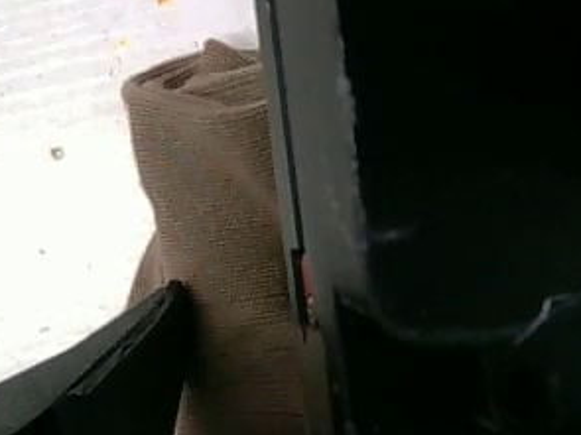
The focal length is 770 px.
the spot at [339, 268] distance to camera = 5.3 cm
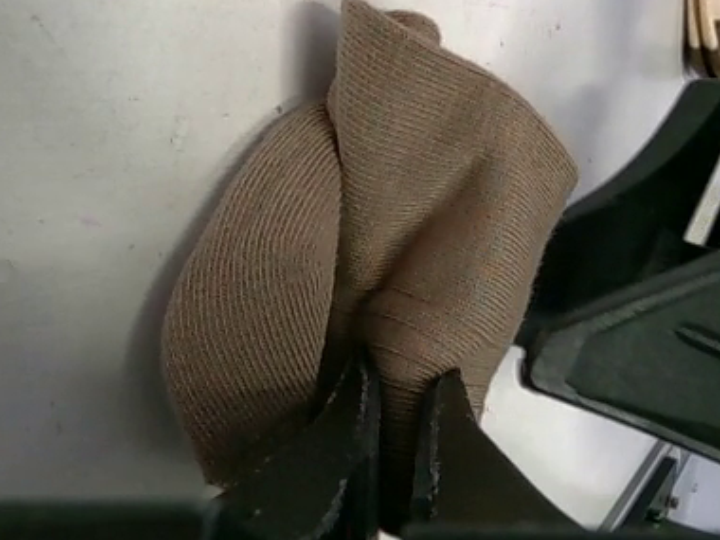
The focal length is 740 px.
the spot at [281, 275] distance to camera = 12.9 cm
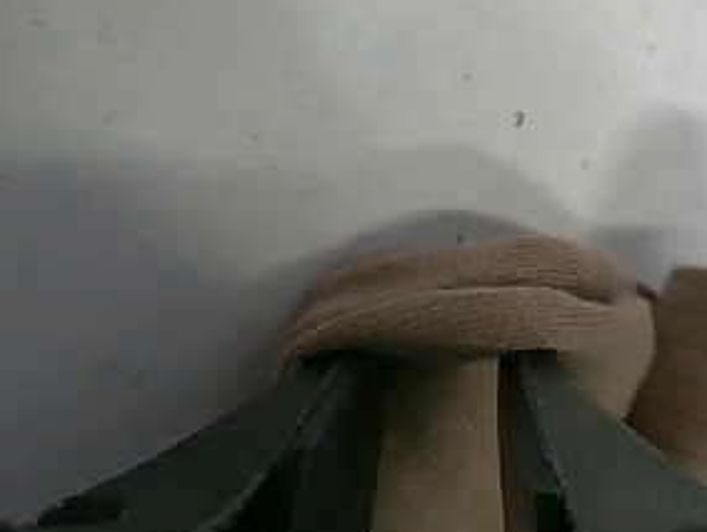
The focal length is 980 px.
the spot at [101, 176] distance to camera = 11.7 cm
